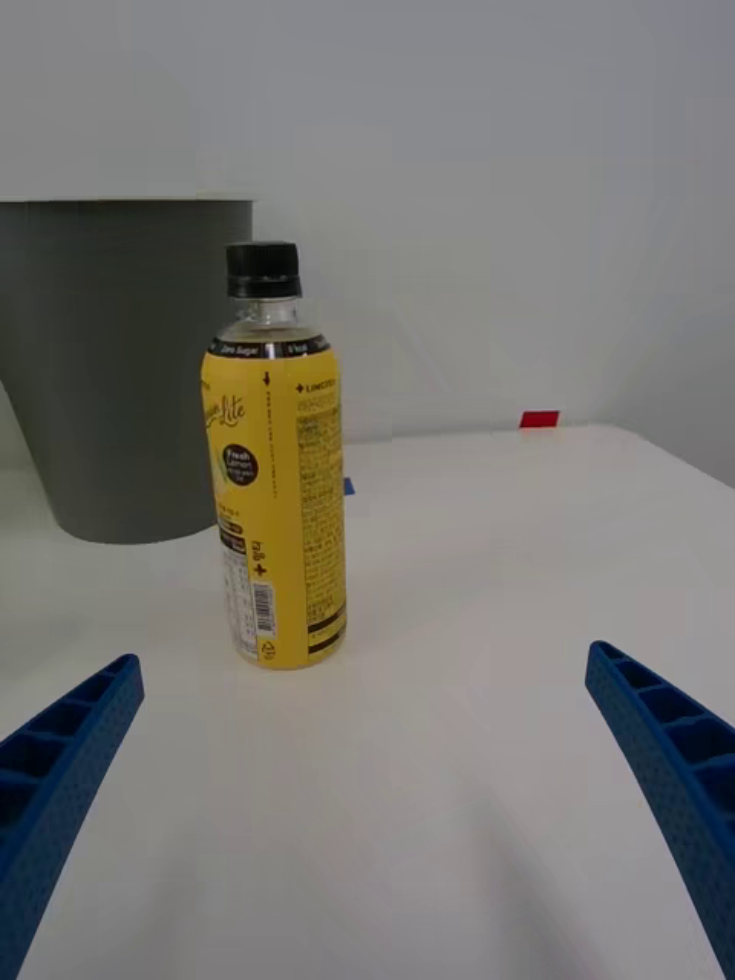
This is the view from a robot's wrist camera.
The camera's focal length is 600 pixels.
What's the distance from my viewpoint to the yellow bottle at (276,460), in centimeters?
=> 26.0 cm
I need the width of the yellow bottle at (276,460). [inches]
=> 2.4 in
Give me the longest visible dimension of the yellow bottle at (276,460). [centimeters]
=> 20.5 cm
